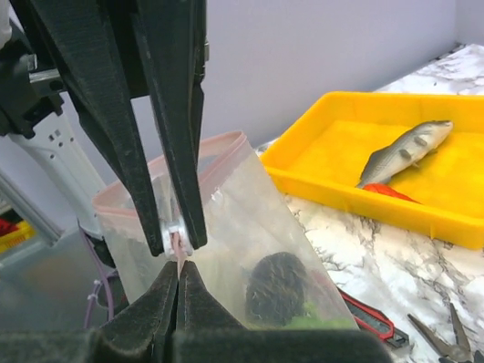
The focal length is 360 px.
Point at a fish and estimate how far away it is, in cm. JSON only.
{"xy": [419, 141], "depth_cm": 54.2}
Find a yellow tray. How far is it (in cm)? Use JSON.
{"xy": [316, 161], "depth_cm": 67.4}
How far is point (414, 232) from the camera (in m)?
0.482
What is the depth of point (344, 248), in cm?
51.3
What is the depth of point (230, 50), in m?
0.723
